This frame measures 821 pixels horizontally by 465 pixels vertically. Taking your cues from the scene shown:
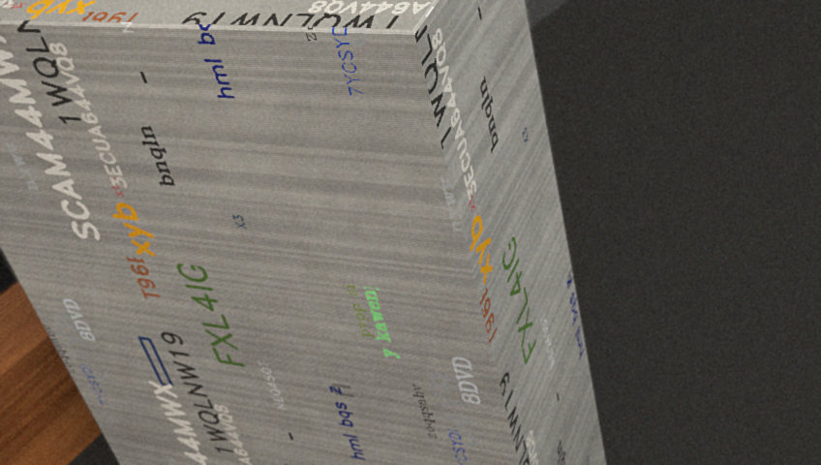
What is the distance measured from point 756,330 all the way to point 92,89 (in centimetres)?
27.1

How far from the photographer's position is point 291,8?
0.881 feet

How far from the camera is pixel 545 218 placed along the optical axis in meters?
0.333

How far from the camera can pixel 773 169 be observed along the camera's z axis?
1.735 feet

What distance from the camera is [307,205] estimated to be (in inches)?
11.68

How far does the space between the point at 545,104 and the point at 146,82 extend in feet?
1.121

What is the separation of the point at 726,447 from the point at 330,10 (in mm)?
234

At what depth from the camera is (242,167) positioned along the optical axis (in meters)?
0.297

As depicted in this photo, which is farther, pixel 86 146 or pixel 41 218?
pixel 41 218

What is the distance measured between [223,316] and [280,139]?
0.075 meters

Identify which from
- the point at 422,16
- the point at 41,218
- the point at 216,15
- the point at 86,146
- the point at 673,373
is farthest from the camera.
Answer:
the point at 673,373

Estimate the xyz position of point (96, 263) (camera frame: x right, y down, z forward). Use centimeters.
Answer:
(-9.0, 0.9, 34.8)

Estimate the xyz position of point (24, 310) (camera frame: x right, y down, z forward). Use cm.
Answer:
(-15.0, 3.0, 47.4)

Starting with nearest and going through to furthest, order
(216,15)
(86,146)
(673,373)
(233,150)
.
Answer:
1. (216,15)
2. (233,150)
3. (86,146)
4. (673,373)

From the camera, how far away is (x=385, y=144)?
27.3cm

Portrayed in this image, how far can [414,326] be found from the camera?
1.020 feet

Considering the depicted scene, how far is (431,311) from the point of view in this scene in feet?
0.999

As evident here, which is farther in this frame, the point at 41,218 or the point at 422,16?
the point at 41,218

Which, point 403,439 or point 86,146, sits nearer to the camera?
point 86,146

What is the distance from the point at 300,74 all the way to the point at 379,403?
0.109 m

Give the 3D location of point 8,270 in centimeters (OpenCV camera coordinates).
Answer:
(-58.4, 5.6, 177.6)

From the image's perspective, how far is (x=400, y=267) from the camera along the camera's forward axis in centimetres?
29.8

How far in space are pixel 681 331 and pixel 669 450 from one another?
0.059 metres
